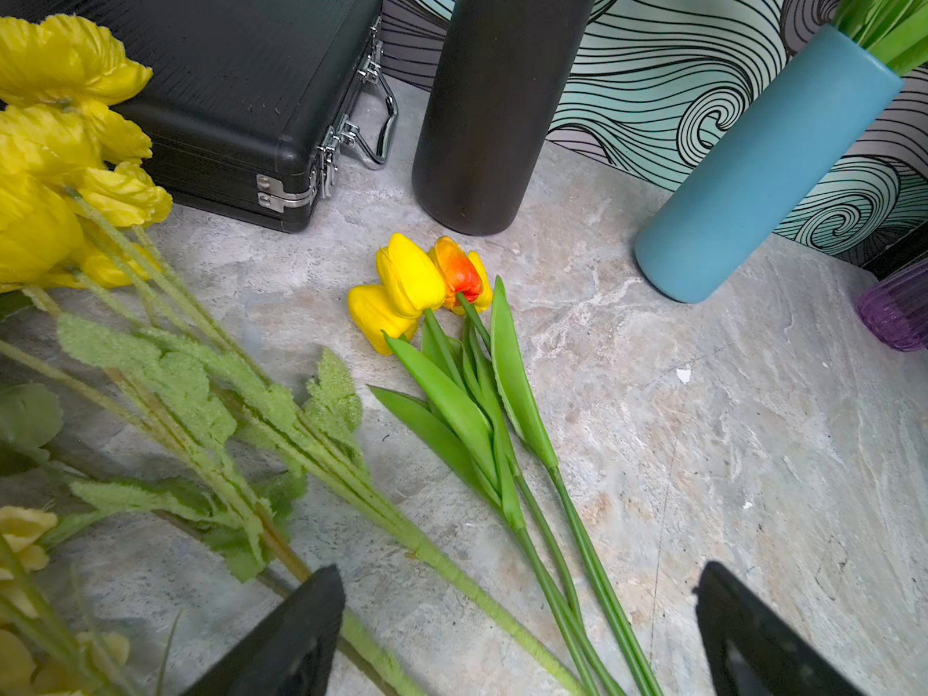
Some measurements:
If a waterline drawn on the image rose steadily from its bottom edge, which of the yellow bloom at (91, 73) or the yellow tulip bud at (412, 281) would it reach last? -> the yellow bloom
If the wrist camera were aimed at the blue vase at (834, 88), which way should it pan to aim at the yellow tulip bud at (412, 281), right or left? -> left
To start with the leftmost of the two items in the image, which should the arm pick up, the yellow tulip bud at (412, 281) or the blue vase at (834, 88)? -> the yellow tulip bud
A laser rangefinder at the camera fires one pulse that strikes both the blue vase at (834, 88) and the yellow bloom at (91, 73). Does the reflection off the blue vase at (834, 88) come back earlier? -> no
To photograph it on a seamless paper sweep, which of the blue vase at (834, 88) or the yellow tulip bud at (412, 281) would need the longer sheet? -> the blue vase
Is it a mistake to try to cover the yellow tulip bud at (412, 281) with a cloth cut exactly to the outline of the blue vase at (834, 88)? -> no
